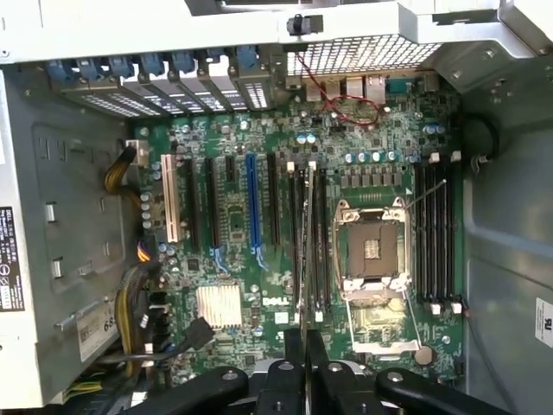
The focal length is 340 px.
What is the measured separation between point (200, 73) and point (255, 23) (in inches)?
2.39

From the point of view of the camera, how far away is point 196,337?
303mm

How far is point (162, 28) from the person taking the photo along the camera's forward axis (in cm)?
18.4

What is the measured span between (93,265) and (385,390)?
0.835 ft

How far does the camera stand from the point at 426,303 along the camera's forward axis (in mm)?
333

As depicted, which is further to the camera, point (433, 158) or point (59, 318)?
point (433, 158)

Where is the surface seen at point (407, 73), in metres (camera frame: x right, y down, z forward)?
(0.118, -0.124, 0.302)

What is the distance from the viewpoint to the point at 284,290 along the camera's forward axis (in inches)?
13.89

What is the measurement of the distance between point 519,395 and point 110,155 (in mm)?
400

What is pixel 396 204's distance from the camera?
13.42 inches

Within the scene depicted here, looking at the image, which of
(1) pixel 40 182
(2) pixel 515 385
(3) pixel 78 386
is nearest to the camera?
(1) pixel 40 182

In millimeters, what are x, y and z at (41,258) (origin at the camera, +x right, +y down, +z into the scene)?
(-150, 30, 215)

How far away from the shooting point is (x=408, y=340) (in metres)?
0.354

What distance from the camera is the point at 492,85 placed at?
251mm

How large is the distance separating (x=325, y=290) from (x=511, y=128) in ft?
0.706

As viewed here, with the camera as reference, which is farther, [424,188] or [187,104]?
[424,188]

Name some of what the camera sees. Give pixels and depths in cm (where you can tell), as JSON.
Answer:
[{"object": "ram", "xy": [304, 243]}, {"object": "CPU socket", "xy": [373, 251], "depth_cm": 34.5}]

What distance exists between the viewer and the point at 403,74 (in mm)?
307
